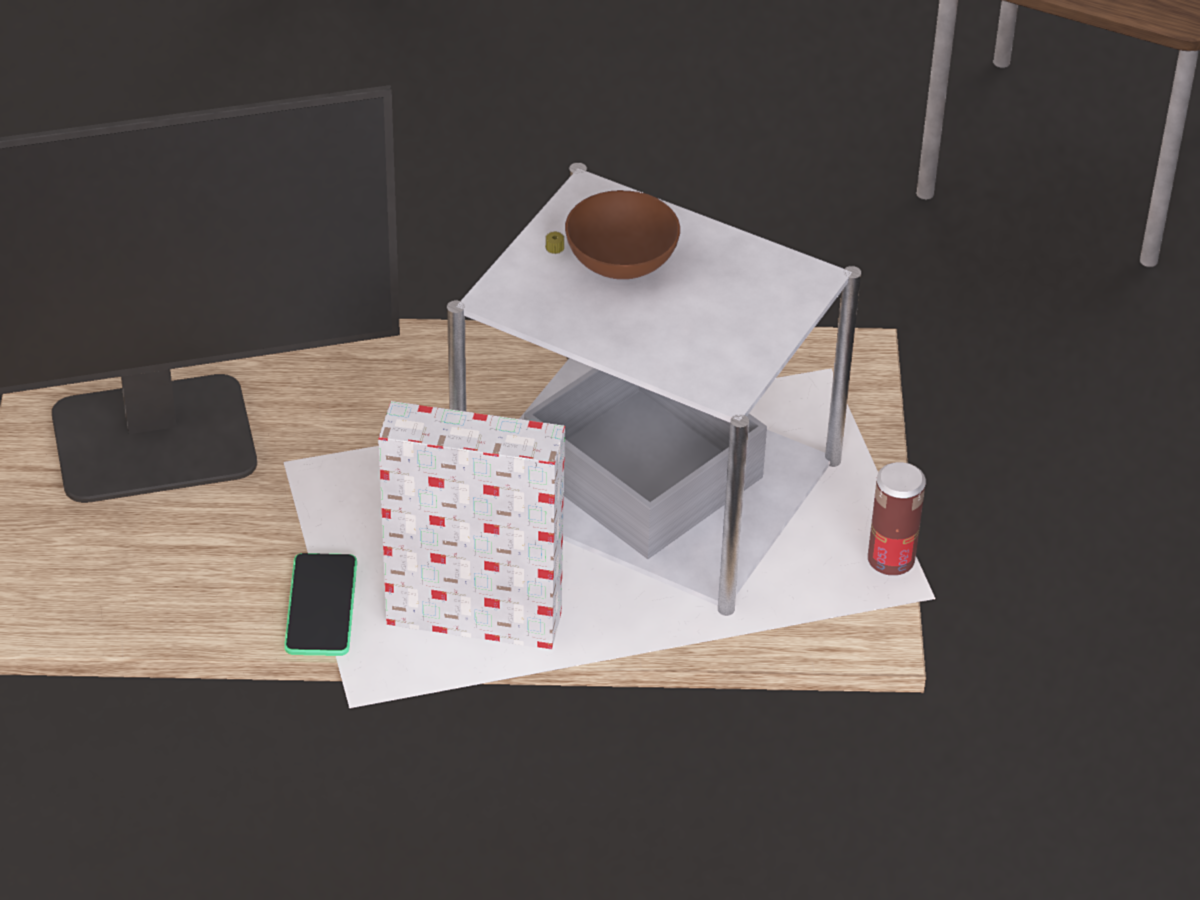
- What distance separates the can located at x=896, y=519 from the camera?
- 3.43 meters
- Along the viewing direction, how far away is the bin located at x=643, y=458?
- 3.61 meters
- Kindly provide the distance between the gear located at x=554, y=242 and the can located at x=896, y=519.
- 0.48 meters
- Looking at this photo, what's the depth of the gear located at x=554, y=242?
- 3.42 meters
